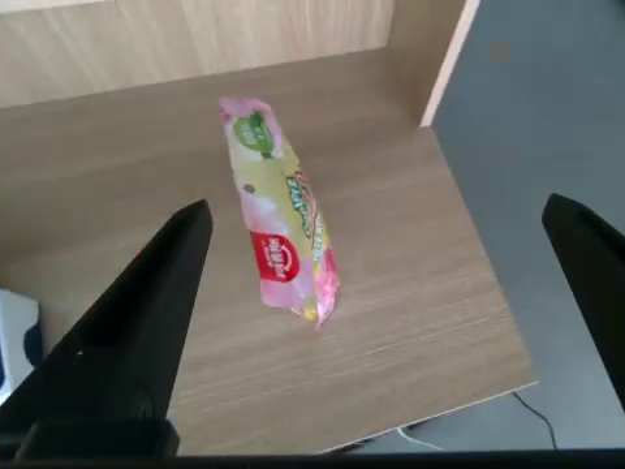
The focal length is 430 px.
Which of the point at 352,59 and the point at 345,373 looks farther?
the point at 352,59

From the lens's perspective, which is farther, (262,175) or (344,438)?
(344,438)

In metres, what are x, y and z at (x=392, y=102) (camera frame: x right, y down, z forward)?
(0.112, -0.183, 0.578)

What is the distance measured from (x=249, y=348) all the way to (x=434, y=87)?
0.36 meters

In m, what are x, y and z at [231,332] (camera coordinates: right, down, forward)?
(-0.084, 0.103, 0.453)

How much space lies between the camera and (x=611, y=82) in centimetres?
164.5

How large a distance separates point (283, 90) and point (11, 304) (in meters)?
0.39

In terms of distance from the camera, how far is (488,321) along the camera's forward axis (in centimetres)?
46.4

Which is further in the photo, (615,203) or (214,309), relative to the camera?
(615,203)

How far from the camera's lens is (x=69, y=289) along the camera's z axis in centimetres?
46.5

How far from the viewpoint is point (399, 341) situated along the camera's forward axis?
454mm

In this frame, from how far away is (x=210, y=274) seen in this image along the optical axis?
47.8cm

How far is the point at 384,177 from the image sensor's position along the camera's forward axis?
533mm

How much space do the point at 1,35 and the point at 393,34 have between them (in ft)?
1.47

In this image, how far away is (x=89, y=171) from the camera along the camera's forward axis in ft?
1.71

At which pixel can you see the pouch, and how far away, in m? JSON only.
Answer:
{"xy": [281, 215], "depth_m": 0.302}

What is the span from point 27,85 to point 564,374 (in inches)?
58.20

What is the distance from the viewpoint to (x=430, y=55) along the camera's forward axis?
18.45 inches
